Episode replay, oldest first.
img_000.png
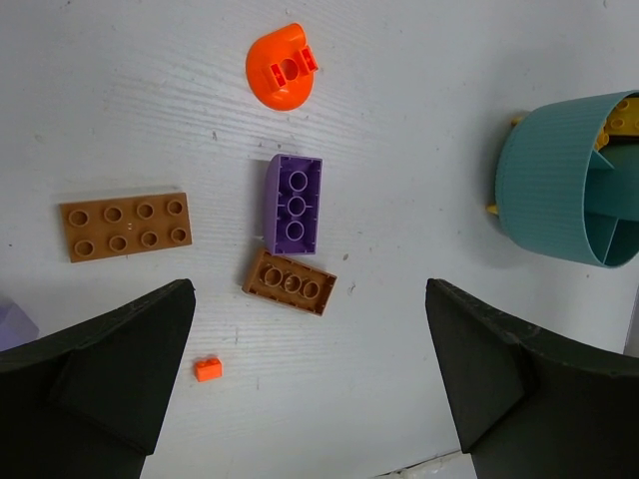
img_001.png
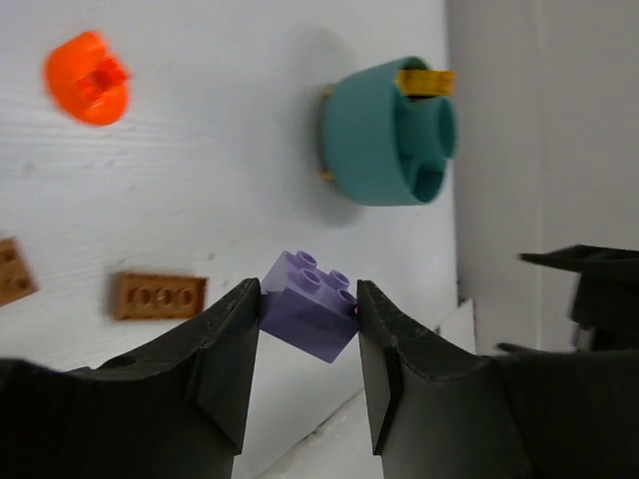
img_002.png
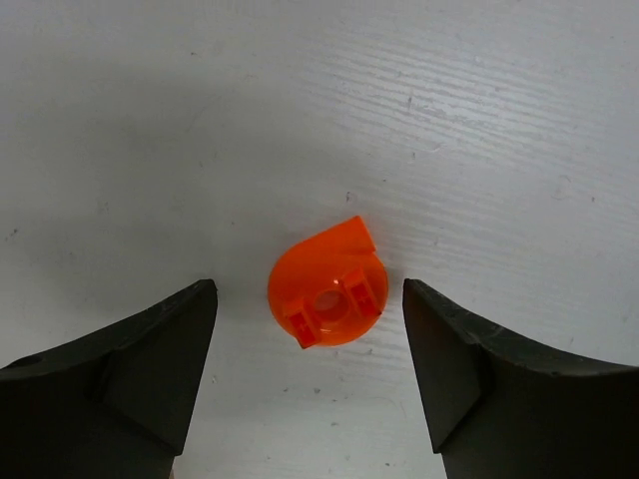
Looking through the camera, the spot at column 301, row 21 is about 126 mm away.
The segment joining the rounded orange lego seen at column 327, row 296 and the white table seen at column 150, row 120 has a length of 87 mm.
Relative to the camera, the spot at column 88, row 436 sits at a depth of 70 mm.
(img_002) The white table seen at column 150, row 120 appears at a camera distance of 131 mm.
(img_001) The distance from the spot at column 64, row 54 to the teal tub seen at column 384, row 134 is 241 mm.
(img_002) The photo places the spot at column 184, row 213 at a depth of 142 mm.
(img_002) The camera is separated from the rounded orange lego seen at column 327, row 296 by 144 mm.
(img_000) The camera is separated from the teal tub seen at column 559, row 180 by 304 mm.
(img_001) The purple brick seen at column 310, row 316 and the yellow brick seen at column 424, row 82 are 339 mm apart.
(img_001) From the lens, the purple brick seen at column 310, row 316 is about 136 mm away.
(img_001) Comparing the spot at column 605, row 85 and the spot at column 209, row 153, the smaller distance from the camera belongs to the spot at column 209, row 153.
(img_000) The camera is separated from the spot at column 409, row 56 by 304 mm.
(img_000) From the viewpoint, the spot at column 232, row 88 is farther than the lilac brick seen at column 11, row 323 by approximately 57 mm.
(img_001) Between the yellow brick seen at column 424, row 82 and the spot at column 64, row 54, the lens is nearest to the spot at column 64, row 54.
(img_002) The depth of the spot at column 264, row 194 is 142 mm.
